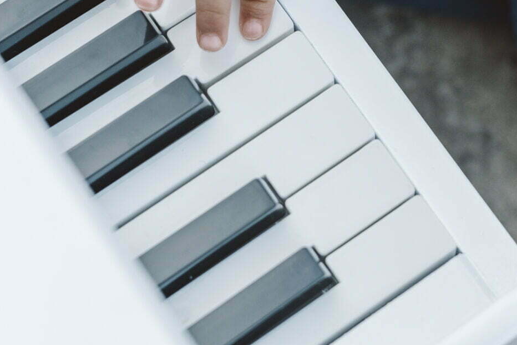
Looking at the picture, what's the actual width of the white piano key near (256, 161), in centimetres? around 2.2 centimetres
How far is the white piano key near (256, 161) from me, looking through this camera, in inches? around 16.6 inches
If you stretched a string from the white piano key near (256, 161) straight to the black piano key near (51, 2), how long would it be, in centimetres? around 8.9 centimetres
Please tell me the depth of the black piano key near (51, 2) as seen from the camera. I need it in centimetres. around 42.9 centimetres
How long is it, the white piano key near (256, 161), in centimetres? around 9.1 centimetres
